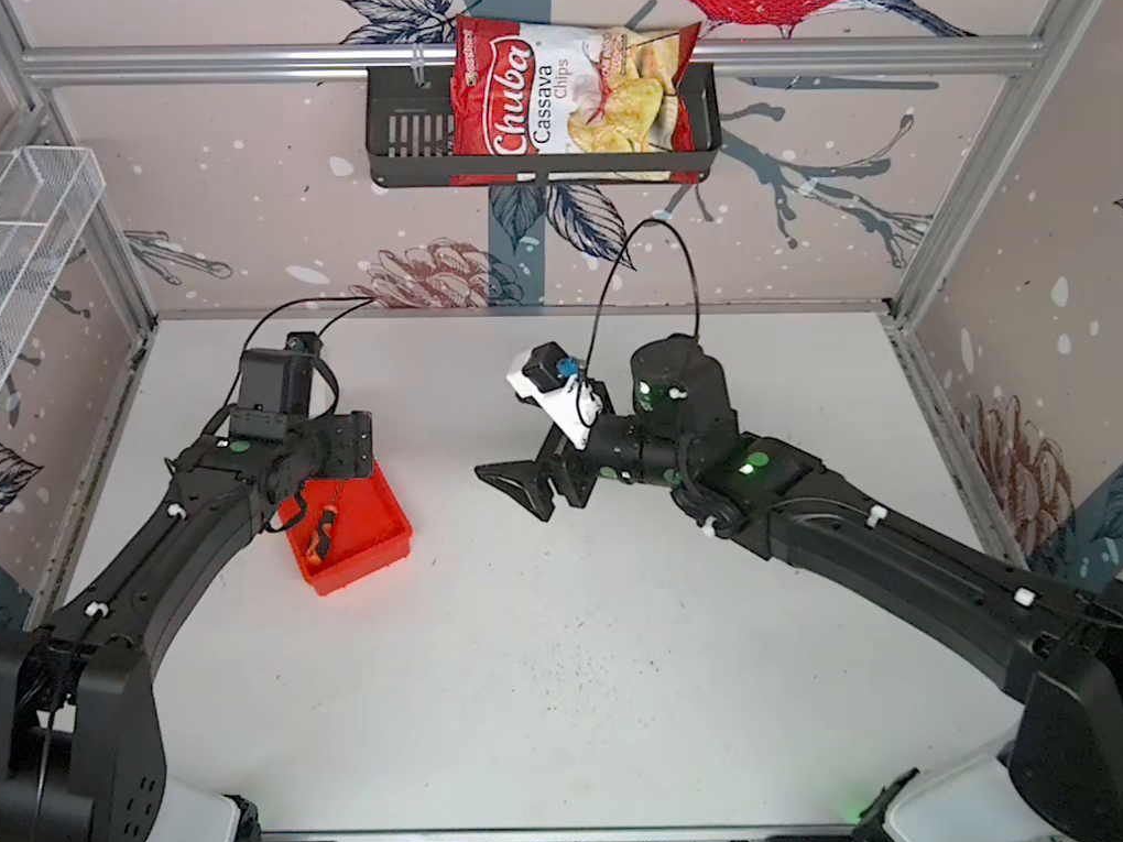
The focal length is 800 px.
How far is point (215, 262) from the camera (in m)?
1.21
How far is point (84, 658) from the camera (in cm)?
45.3
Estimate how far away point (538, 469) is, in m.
0.68
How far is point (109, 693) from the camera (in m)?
0.43
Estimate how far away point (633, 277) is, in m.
1.24
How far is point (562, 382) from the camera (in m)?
0.65
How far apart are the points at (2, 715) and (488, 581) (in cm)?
58.9
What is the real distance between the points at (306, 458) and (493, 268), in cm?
57.7
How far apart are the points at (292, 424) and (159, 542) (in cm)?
18.0
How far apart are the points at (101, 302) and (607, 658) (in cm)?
86.8
